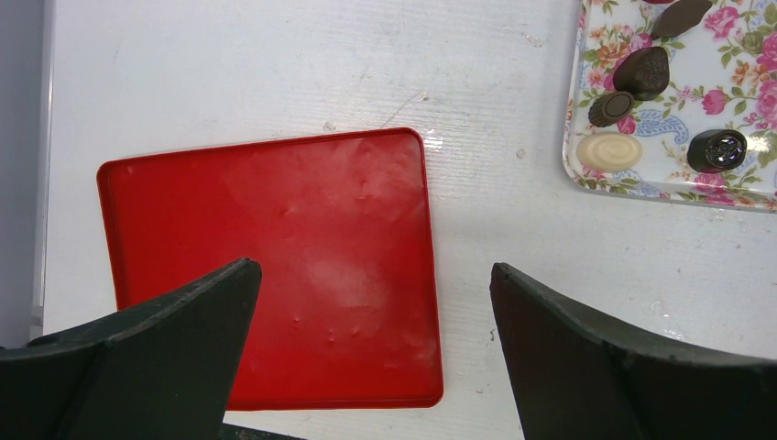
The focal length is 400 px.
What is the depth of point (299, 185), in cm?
29.5
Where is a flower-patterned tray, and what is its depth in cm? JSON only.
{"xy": [718, 95], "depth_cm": 25.3}
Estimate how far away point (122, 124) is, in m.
0.308
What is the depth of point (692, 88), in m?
0.254
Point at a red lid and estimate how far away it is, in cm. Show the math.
Location: (311, 205)
Edges: (258, 143), (283, 408)
Size in the image = sqrt((283 - 258)**2 + (408 - 143)**2) = 266 px
Actual size ~ 20.6 cm
Depth = focal length * actual size / size in the image = 400 * 20.6 / 266 = 31.0 cm
